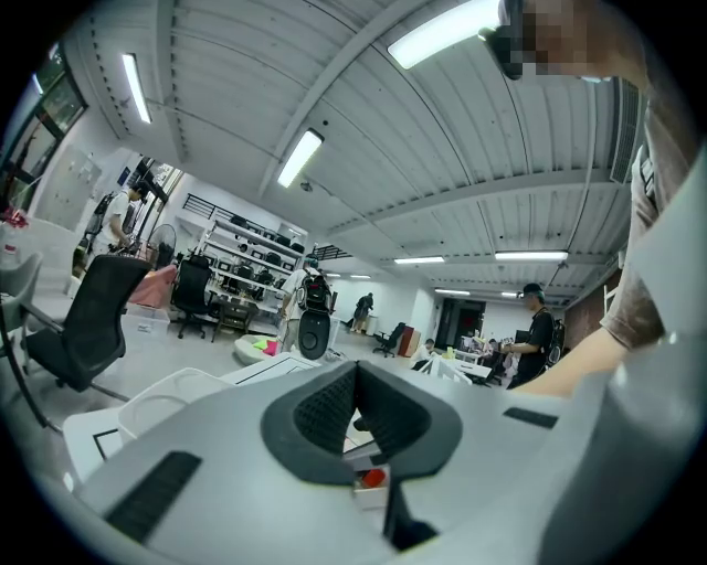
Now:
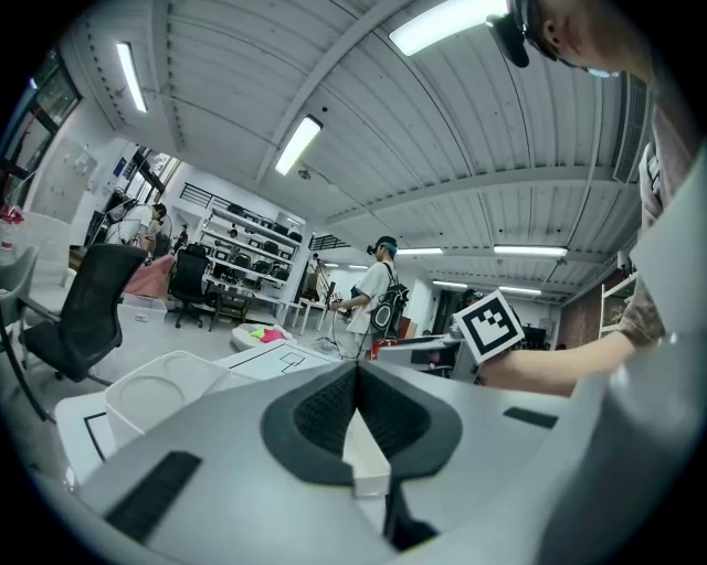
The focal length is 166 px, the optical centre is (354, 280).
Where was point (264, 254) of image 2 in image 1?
[266, 265]
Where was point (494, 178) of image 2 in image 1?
[493, 186]
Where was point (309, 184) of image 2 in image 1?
[311, 196]
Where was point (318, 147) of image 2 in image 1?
[320, 160]
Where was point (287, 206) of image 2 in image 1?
[289, 218]
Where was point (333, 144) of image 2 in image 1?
[334, 156]
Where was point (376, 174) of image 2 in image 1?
[376, 186]
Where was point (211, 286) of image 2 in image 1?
[214, 297]
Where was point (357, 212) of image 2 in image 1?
[358, 223]
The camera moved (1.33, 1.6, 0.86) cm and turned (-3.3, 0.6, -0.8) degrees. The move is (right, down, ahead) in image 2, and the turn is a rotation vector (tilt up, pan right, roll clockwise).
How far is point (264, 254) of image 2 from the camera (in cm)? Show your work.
In image 1: (266, 265)
Lens distortion: small
Corrected for the turn = (266, 265) rotated by (3.3, -0.6, 0.8) degrees = (263, 254)
Disparity in x = 263 − 264 = -1 px, too small to triangulate
Depth ≈ 289.9 cm
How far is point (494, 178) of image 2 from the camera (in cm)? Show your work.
In image 1: (493, 186)
Lens distortion: too large to triangulate
Depth ≈ 140.8 cm
